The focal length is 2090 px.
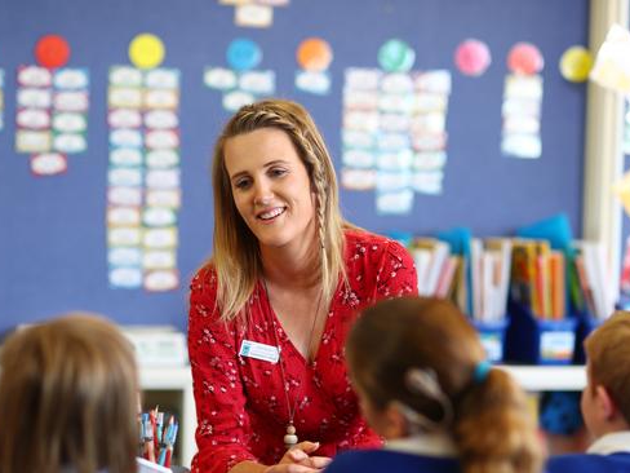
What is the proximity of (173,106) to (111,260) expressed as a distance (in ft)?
1.83

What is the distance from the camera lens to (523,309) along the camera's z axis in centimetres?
704

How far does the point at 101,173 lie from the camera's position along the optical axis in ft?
23.0

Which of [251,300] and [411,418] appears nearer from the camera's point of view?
[411,418]

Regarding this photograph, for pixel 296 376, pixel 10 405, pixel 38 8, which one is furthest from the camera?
pixel 38 8

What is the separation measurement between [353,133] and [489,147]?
0.51m

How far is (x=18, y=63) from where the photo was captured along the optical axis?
22.6 ft

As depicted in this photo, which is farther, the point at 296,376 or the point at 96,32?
the point at 96,32

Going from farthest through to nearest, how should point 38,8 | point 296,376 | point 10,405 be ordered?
point 38,8
point 296,376
point 10,405

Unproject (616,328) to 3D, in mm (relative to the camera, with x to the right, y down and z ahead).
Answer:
(470, 144, 3265)

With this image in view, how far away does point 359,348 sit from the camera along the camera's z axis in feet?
8.97

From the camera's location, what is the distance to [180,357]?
658 centimetres

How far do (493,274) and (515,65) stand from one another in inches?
33.2

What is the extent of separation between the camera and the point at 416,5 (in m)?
7.26

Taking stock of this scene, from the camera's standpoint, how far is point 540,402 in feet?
23.9

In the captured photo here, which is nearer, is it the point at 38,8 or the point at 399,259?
the point at 399,259

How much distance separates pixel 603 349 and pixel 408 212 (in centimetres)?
409

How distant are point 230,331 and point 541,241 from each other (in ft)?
10.6

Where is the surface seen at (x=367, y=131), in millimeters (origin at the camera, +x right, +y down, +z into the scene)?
(180, -363, 7224)

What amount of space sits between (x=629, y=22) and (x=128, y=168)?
5.91ft

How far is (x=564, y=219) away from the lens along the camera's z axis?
722cm

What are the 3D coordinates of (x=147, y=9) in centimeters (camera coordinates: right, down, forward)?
(-56, -76, 701)

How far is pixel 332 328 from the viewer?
414 cm
